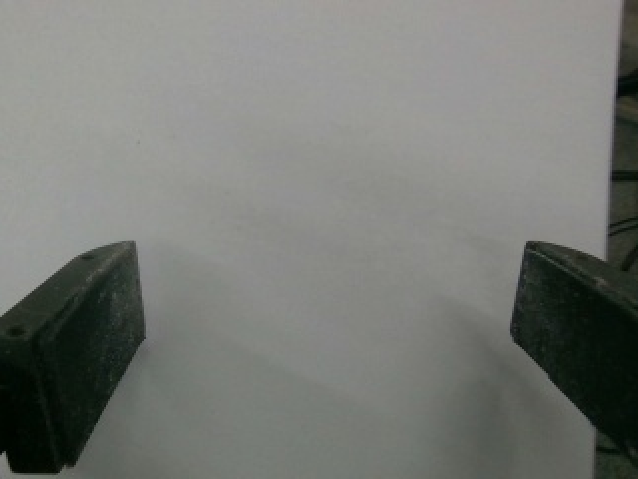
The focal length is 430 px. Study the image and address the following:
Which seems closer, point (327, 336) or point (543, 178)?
point (327, 336)

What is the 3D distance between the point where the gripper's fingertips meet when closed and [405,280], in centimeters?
2.6

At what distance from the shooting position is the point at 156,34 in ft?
0.494

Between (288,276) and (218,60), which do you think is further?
(218,60)

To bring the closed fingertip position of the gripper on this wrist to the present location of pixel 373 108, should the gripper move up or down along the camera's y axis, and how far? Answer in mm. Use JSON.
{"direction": "up", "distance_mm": 50}

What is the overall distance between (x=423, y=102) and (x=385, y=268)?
0.061 m

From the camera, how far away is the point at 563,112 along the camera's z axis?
151 millimetres

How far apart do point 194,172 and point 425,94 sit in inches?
3.22

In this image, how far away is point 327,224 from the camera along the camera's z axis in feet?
0.419

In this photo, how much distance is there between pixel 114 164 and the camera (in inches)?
5.09

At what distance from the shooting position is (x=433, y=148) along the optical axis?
141 mm

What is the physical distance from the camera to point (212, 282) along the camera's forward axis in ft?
0.388

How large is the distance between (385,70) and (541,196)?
6.6 cm

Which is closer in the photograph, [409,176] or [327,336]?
[327,336]

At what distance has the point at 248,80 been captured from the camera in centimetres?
14.5

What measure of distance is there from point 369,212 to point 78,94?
0.333ft

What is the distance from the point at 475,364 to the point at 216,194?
0.087m

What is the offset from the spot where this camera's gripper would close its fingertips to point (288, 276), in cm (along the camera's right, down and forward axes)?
(-1.1, 0.4, 0.8)

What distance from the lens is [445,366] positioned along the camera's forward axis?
0.117m

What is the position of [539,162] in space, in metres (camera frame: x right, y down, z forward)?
(0.070, -0.025, 0.142)

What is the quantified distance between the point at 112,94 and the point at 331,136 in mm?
73

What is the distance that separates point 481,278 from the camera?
0.127 m

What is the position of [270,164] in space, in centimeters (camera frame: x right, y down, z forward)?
(-1.5, -2.3, 13.3)

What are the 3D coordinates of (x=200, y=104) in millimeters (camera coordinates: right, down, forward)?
(-39, -44, 140)

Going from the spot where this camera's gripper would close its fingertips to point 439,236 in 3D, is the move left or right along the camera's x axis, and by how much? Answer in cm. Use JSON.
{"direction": "right", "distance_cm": 3.3}
